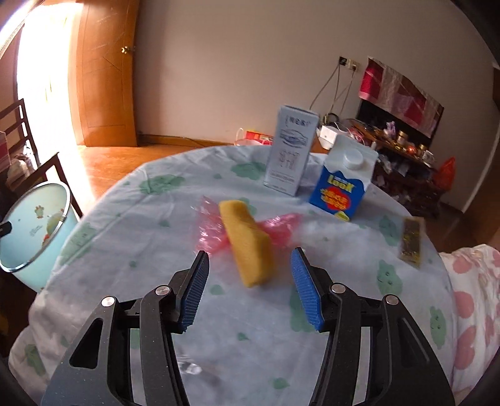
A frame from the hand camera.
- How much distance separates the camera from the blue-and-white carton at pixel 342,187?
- 10.1 inches.
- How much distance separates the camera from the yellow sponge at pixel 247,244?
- 6.5 inches.
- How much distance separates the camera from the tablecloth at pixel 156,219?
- 8.6 inches.
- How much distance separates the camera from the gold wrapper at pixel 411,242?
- 8.8 inches.
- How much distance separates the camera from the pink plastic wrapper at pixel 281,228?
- 8.0 inches.
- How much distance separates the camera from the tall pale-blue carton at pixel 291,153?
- 10.4 inches.
